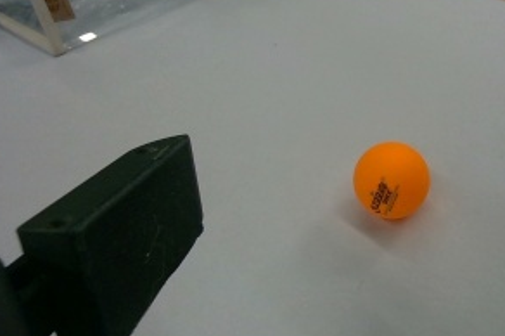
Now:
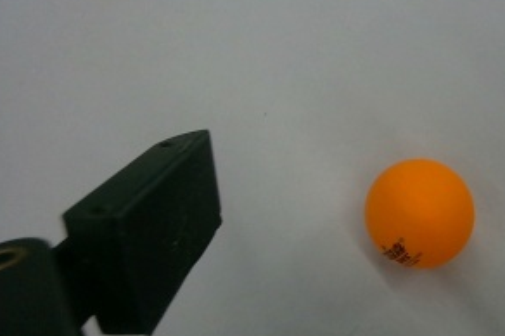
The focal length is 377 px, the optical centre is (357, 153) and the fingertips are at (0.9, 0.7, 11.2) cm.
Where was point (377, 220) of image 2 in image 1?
[363, 175]
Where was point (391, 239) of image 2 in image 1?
[376, 182]
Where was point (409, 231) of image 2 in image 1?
[387, 173]
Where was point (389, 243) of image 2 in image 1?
[375, 186]
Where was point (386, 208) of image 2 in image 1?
[368, 165]
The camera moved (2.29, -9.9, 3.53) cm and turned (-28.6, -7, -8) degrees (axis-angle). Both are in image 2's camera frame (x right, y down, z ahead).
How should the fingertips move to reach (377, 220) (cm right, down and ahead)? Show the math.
Same point in image 1: (363, 175)
Lens distortion: small
With the camera's turn undone = (363, 175) rotated by (28.6, 7, 8) degrees = (424, -21)
Shift in y = -21 − 220 = -241 px
Pixels from centre = -21 − 153 = -174 px
Depth = (focal length × move down − pixels from centre × move ahead) ÷ shift = (377 × (-9.9) − (-174) × 3.53) ÷ (-241) = (-3732.3 − (-614.22)) ÷ (-241) = -3118.08 ÷ (-241) = 12.9 cm
Right of the camera = (x − centre x) × depth ÷ focal length = (377 − 357) × 12.9 ÷ 377 = 0.7 cm
Down from the camera = (y − centre y) × depth ÷ focal length = (220 − 153) × 12.9 ÷ 377 = 2.3 cm
From the fingertips = (right, down, depth) − fingertips = (0.7, 2.3, 12.9) − (0.9, 0.7, 11.2) = (-0.2, 1.6, 1.7) cm
Between the fingers? no
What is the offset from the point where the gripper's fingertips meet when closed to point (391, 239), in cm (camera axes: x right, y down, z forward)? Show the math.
Same point in image 1: (376, 182)
Lens distortion: small
With the camera's turn undone = (376, 182) rotated by (28.6, 7, 8) degrees = (437, -11)
Shift in y = -11 − 239 = -250 px
Pixels from centre = -11 − 153 = -164 px
Depth = (focal length × move down − pixels from centre × move ahead) ÷ shift = (377 × (-9.9) − (-164) × 3.53) ÷ (-250) = (-3732.3 − (-578.92)) ÷ (-250) = -3153.38 ÷ (-250) = 12.6 cm
Right of the camera = (x − centre x) × depth ÷ focal length = (391 − 357) × 12.6 ÷ 377 = 1.1 cm
Down from the camera = (y − centre y) × depth ÷ focal length = (239 − 153) × 12.6 ÷ 377 = 2.9 cm
From the fingertips = (right, down, depth) − fingertips = (1.1, 2.9, 12.6) − (0.9, 0.7, 11.2) = (0.2, 2.2, 1.4) cm
Between the fingers? no
